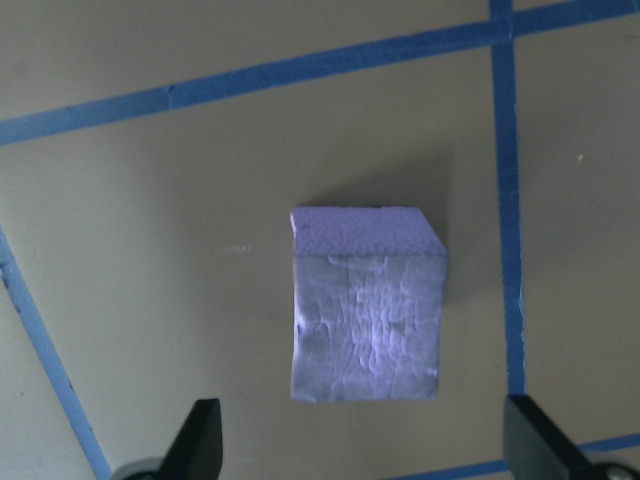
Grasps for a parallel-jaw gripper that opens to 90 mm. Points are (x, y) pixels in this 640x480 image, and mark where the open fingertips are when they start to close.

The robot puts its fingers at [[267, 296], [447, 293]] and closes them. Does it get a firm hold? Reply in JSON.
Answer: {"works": true}

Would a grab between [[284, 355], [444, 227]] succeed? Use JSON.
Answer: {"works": true}

